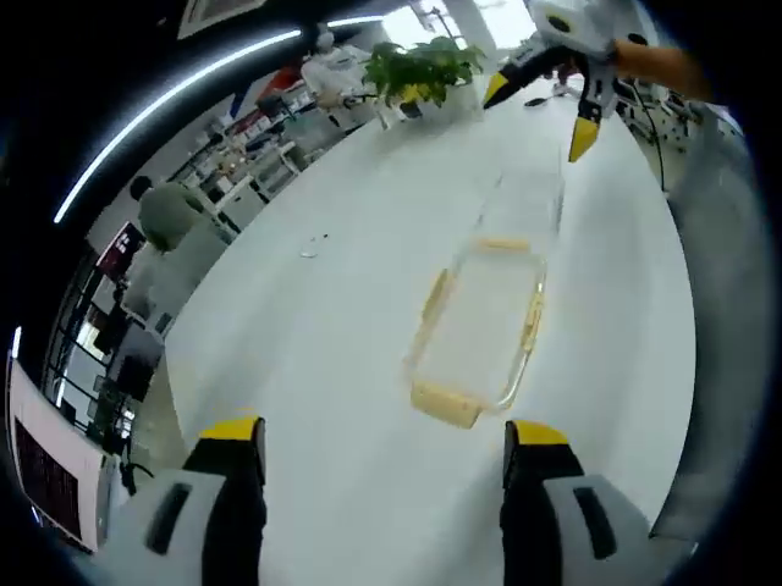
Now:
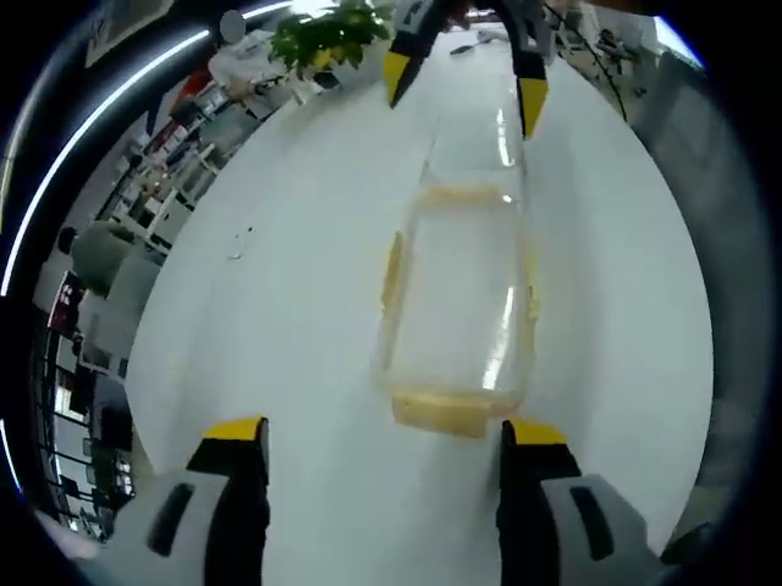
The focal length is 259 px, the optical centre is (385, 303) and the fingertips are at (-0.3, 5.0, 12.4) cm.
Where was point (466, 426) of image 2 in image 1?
[460, 416]
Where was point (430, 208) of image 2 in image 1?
[476, 252]
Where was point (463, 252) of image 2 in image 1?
[492, 291]
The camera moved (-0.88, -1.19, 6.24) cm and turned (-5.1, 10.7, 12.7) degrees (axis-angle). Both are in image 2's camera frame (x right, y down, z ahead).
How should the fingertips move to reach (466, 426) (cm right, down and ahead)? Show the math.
Same point in image 1: (460, 416)
Lens distortion: large, but it has little effect on this depth
With the camera's turn undone = (460, 416) rotated by (5.1, -10.7, -12.7) degrees = (427, 373)
Shift in y = 373 - 426 = -53 px
Pixels from centre = 373 - 303 = 70 px
Depth = (focal length · move down - pixels from centre · move ahead) / shift = (259 · (-1.19) - 70 · 6.24) / (-53) = (-308.21 - 436.8) / (-53) = -745.01 / (-53) = 14.1 cm
Right of the camera ≈ 5.0 cm
Down from the camera ≈ 7.6 cm
Offset = (right, down, depth) - fingertips = (5.0, 7.6, 14.1) - (-0.3, 5.0, 12.4) = (5.3, 2.6, 1.7) cm
Would the fingertips close on that exact spot? no
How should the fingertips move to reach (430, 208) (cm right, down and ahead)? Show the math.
Same point in image 1: (476, 252)
Lens distortion: too large to triangulate
Estimated depth ≈ 23.0 cm
Right of the camera ≈ 4.3 cm
Down from the camera ≈ -9.0 cm
Offset = (right, down, depth) - fingertips = (4.3, -9.0, 23.0) - (-0.3, 5.0, 12.4) = (4.6, -14.0, 10.6) cm
Would the fingertips close on that exact spot? no
